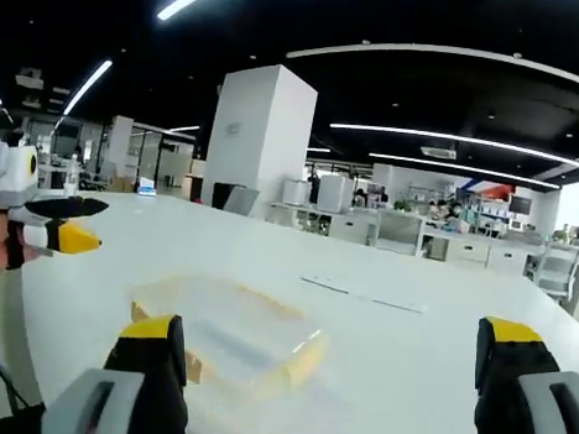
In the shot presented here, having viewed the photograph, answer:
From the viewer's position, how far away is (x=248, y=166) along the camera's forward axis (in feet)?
10.699

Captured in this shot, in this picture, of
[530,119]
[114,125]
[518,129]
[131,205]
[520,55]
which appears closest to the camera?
[131,205]

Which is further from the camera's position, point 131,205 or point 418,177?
point 418,177

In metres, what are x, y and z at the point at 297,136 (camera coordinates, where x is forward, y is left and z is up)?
(3.711, -0.100, 1.181)

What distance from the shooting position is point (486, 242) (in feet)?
6.641

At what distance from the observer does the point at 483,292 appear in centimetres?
59.6

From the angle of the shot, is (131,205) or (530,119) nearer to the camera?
(131,205)

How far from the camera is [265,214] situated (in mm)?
3388

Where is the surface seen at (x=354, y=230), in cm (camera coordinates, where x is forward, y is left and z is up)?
(255.6, -65.0, -13.9)

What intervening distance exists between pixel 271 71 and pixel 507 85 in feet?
10.830

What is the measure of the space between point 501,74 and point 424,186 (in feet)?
11.939

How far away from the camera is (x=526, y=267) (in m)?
1.722

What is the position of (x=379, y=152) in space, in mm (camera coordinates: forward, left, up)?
(5671, -2063, 1506)

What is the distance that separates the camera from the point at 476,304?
50.3cm

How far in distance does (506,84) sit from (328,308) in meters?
3.796

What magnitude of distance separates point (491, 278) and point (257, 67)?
386.2 cm

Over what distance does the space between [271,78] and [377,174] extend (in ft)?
11.799

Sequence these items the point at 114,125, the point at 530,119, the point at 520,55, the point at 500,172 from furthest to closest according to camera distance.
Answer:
the point at 114,125
the point at 500,172
the point at 530,119
the point at 520,55

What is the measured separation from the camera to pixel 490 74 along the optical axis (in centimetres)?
220.3

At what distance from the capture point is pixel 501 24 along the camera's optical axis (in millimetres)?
1331

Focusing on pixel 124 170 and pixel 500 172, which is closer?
pixel 500 172

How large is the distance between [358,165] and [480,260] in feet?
14.415

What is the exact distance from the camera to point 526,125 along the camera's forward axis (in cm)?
291.9
